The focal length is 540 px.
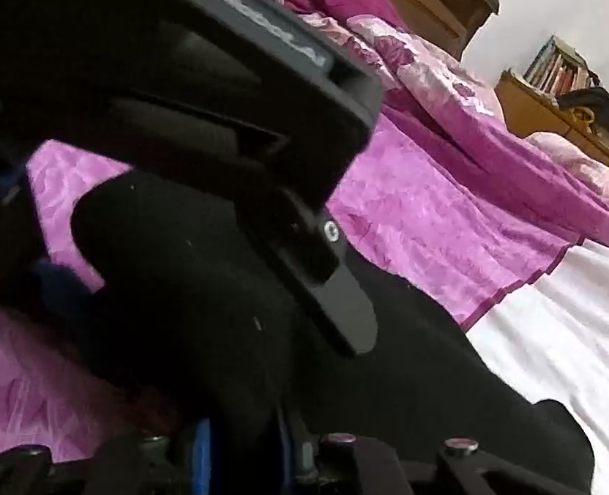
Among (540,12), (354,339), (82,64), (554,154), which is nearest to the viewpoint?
(82,64)

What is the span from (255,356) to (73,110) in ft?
0.24

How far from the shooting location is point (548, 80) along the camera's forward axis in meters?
2.42

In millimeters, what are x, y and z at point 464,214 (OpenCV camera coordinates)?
(195, -42, 650)

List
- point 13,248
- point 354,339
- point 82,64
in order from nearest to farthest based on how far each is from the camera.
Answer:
point 82,64, point 354,339, point 13,248

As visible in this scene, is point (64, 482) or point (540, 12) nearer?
point (64, 482)

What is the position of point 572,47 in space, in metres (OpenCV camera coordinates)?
(1.366, -1.020, 2.409)

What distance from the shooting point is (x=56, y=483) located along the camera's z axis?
0.08 m

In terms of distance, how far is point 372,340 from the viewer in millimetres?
139

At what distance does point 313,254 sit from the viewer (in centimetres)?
12.5

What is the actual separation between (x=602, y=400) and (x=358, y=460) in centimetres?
44.6

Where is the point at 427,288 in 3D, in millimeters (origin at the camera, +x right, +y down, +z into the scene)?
(97, 31, 421)

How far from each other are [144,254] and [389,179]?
18.86 inches

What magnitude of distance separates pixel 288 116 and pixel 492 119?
0.85m

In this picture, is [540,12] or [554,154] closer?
[554,154]

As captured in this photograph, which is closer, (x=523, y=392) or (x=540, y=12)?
(x=523, y=392)

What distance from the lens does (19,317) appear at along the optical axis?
168mm

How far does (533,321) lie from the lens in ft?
1.58

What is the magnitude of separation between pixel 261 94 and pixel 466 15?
2015 mm

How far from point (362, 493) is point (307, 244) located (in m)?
0.06

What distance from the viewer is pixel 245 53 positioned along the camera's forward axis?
3.68 inches

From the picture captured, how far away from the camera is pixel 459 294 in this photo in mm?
425

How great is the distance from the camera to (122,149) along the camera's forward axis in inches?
4.57
